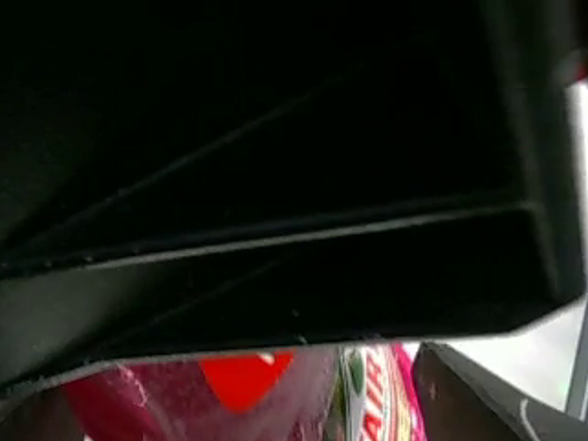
The estimated depth of the spot at pixel (x=543, y=379) from the camera is 34.8cm.
The spot at pixel (x=136, y=381) lies at roughly 11.1cm from the camera.
The actual distance between the spot at pixel (x=114, y=233) and the spot at pixel (x=490, y=385) is close to 7.7cm.
Of the spot at pixel (x=114, y=233) and the spot at pixel (x=103, y=430), the shallower in depth is the spot at pixel (x=114, y=233).
